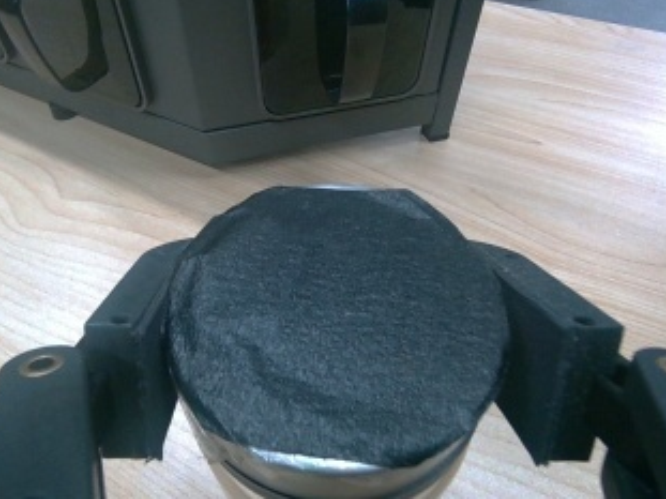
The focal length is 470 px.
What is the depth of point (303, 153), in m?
0.303
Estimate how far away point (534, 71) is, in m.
0.368
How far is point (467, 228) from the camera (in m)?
0.260
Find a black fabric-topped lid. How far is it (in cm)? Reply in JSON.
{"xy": [339, 322], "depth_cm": 7.4}
